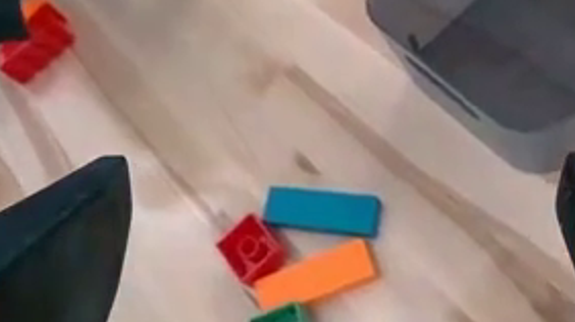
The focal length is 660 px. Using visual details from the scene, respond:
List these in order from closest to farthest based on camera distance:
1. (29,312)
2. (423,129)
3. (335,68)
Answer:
(29,312) < (423,129) < (335,68)

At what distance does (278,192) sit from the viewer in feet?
1.430

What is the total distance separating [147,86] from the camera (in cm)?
53.1

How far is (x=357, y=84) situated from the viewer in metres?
0.461

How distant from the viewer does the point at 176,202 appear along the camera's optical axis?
0.477m

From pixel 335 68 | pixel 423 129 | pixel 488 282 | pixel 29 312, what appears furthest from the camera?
pixel 335 68

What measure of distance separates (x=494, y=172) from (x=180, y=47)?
0.882 ft

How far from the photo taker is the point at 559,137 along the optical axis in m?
0.341

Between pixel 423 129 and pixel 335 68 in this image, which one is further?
pixel 335 68

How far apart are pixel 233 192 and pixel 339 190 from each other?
76 millimetres

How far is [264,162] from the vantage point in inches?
18.28

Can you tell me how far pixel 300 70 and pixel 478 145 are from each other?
0.465 ft

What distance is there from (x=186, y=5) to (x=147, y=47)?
49 mm

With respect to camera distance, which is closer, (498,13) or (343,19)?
(498,13)

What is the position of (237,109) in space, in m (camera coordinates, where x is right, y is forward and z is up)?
(-0.037, 0.490, 0.039)

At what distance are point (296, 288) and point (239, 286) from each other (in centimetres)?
4.7

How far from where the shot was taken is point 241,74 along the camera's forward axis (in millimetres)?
501

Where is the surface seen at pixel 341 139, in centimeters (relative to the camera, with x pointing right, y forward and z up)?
(3.7, 44.9, 1.5)

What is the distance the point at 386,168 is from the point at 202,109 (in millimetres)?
153

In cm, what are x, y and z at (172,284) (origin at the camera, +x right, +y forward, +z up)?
(-7.6, 45.4, -8.0)

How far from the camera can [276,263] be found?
0.418 m

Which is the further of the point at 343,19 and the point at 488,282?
the point at 343,19

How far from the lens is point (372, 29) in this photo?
1.555 feet
